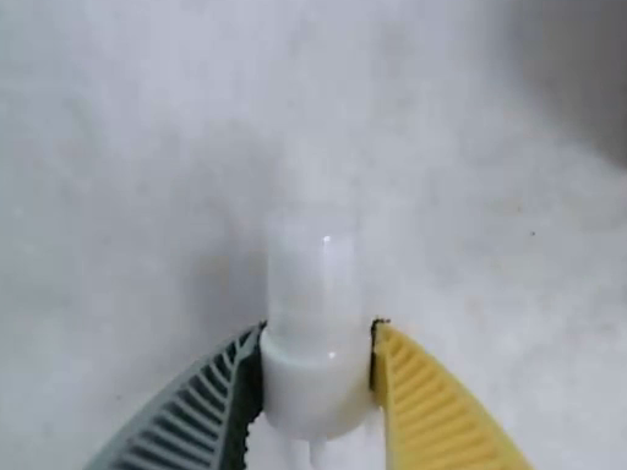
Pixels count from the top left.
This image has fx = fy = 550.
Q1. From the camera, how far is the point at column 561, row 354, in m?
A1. 0.134 m

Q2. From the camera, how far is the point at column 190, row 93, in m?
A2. 0.137 m

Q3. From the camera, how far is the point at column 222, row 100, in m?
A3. 0.137 m

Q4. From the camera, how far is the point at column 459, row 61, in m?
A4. 0.132 m

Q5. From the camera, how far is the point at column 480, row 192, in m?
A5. 0.133 m

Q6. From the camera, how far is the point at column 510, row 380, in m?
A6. 0.136 m

